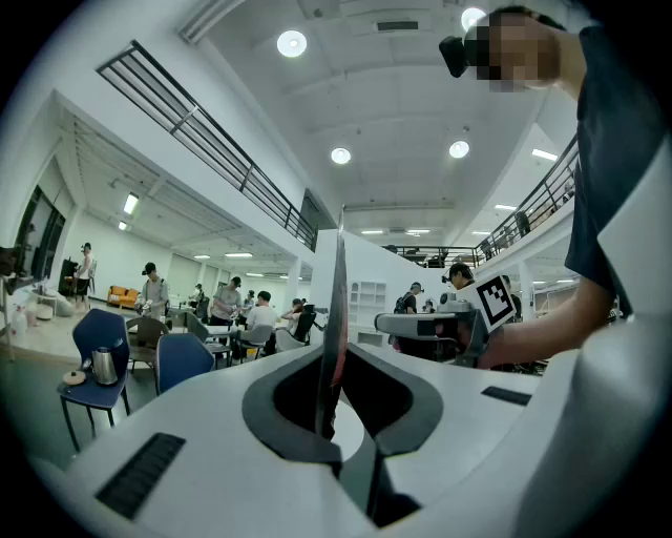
Is pixel x=233, y=206 nearer to the point the photo was taken from than pixel x=429, y=151? (Y/N)
Y
Is pixel x=234, y=339 nearer to the point the photo was taken from than pixel x=471, y=177? (Y/N)
Y
Is pixel x=418, y=133 nearer to the point the photo was taken from than pixel x=464, y=214? (Y/N)
Y
Say how far pixel x=464, y=214 is from pixel x=471, y=177. Roughly is fine.
8 ft
